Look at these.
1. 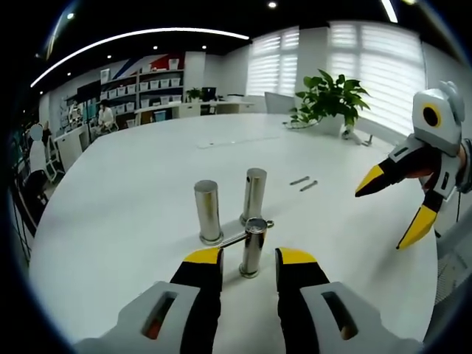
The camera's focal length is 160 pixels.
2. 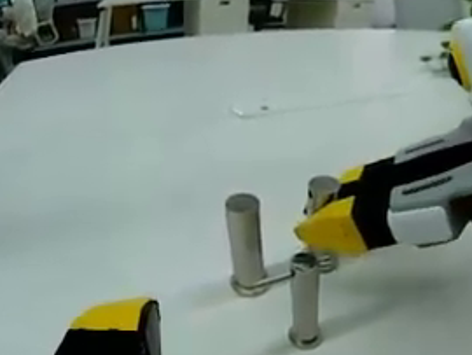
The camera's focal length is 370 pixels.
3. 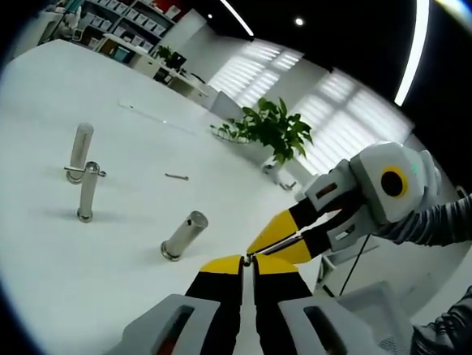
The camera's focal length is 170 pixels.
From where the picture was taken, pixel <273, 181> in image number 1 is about ten inches away.
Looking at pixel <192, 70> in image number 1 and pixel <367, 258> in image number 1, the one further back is pixel <192, 70> in image number 1.
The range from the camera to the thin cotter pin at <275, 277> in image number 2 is nine inches.
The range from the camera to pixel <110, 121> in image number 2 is nineteen inches.
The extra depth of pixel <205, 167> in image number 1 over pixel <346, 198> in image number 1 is two inches.
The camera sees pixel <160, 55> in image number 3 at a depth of ninety inches.
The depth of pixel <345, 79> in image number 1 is twenty-three inches.
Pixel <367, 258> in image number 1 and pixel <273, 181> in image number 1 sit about seven inches from each other.
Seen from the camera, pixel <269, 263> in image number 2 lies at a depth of ten inches.
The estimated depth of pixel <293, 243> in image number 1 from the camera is six inches.
